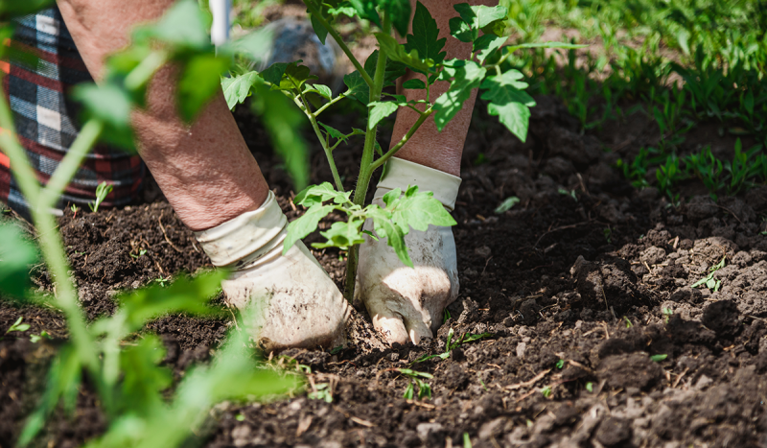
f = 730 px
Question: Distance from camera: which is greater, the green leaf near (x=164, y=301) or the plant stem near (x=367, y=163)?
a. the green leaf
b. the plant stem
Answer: b. the plant stem

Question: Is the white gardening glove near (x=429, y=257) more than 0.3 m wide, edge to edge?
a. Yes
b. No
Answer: b. No

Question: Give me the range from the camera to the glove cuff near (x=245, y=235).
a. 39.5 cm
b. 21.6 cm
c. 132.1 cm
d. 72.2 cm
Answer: d. 72.2 cm

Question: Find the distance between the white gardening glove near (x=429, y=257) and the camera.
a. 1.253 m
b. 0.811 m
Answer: b. 0.811 m

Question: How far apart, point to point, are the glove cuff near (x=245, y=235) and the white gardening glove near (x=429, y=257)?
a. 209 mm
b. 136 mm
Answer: a. 209 mm

